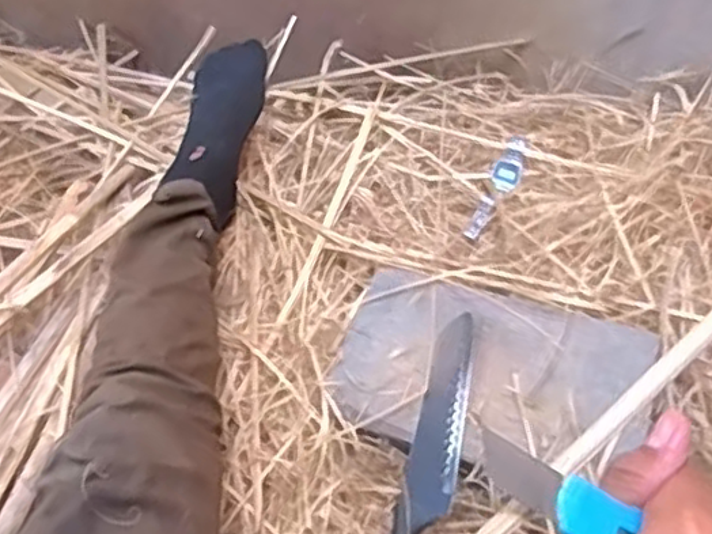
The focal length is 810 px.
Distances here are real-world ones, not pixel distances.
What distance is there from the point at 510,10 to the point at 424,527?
2.068ft

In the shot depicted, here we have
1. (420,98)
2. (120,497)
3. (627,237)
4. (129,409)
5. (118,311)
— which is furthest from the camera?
(420,98)

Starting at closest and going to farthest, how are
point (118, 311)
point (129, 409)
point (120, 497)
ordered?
point (120, 497), point (129, 409), point (118, 311)

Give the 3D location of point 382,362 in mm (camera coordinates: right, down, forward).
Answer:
(21, 90, 802)

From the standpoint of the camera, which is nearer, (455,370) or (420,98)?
(455,370)

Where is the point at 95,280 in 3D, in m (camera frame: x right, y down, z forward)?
(-0.309, 0.017, 0.929)

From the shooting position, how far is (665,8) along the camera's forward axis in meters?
0.960

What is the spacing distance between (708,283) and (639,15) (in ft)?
1.042

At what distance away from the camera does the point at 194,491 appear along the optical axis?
1.959 feet

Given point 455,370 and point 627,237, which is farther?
point 627,237

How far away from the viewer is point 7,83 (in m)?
1.204

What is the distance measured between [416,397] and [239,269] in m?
0.299

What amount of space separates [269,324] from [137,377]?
0.265 metres

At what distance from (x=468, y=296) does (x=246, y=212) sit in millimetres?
309

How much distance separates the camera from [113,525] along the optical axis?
0.544 metres

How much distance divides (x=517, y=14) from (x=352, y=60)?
21.4 centimetres

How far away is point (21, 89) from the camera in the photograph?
119.8 centimetres

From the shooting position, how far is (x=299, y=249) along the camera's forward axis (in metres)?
0.960

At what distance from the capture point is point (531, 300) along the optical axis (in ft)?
2.734

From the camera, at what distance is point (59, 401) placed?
32.57 inches

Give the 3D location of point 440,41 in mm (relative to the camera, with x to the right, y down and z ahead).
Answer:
(106, -295, 1071)

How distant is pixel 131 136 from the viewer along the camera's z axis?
1.050m
